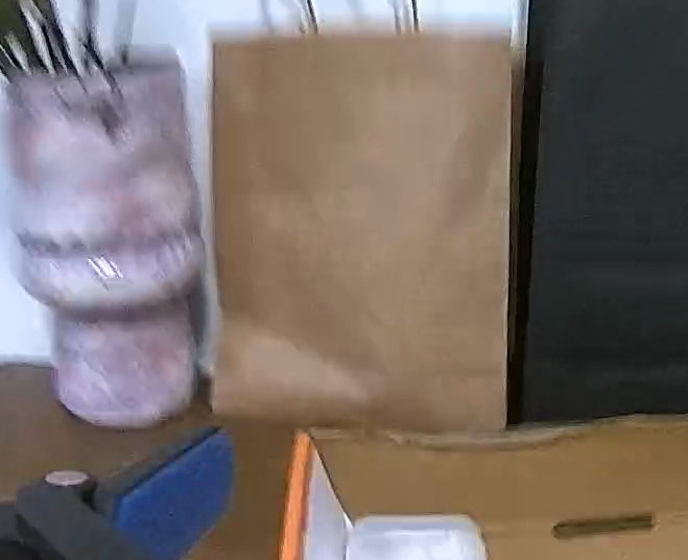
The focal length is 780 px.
Input: I want to know how far the spot at <318, 367> is from the camera. Answer in inches.
Output: About 21 inches
Input: Determine whether the spot at <565, 442> is positioned farther from the camera than the spot at <419, 201>.
Output: Nope
Input: Estimate how far from the lens the spot at <677, 344> is. Answer in inches.
Output: About 18 inches
Input: I'd like the distance from the camera to the spot at <68, 139>. Answer in inches.
Output: About 17 inches
Input: depth of the spot at <474, 150>
Answer in inches.
Output: About 19 inches
Input: Estimate the camera's range to the spot at <583, 30>. Answer in inches.
Output: About 16 inches
Input: dist the spot at <318, 367> to the spot at <68, 139> in inches?
Output: About 9 inches
Input: Estimate the real-world distance between the spot at <583, 30> and the spot at <419, 201>. Answer in inches.
Output: About 6 inches
